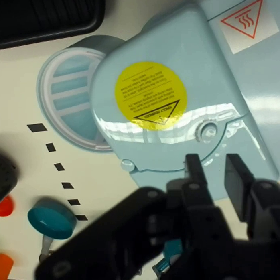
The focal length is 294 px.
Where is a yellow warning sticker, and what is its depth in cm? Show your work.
Location: (151, 96)
Edge pixels: (124, 69), (176, 121)
Span in pixels = sqrt((176 - 124)^2 + (121 - 69)^2) = 74 px
True span: about 6.3 cm
Depth = focal length * true span / span in pixels = 294 * 6.3 / 74 = 25.0 cm
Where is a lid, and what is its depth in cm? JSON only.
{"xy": [201, 85], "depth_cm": 23.8}
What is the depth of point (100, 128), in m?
0.286
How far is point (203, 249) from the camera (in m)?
0.083
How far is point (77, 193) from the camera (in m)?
0.656
